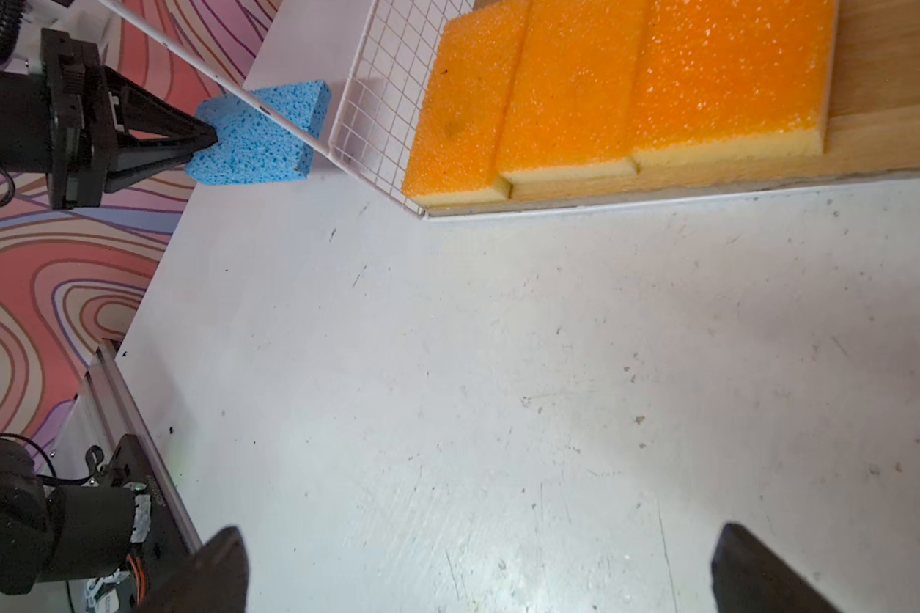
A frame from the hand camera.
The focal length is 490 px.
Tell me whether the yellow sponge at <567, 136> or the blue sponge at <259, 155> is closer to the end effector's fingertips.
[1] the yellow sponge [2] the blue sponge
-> 1
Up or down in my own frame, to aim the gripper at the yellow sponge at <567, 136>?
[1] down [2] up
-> 2
